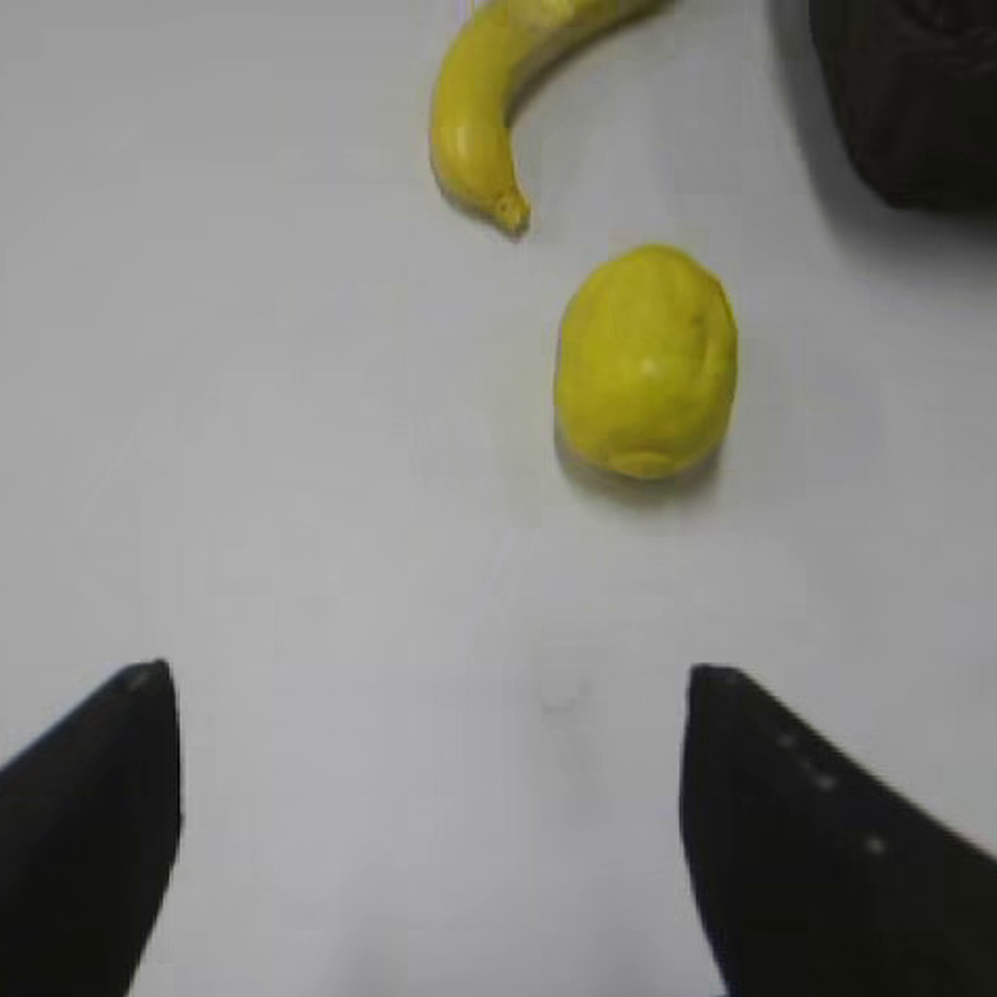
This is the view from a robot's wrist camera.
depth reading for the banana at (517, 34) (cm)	48
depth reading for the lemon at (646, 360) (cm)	35
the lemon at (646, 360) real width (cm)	6
